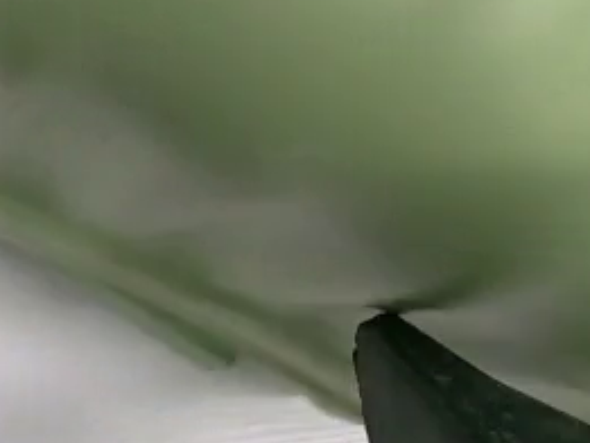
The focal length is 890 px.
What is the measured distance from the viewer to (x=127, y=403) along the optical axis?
0.329 metres

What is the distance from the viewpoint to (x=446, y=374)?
0.114 meters

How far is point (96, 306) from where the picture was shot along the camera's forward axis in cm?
32.7

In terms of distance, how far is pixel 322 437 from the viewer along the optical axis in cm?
36.1

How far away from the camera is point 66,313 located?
323mm

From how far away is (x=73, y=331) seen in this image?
32.4cm

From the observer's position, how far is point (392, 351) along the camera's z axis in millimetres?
131

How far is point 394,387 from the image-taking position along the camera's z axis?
0.427ft
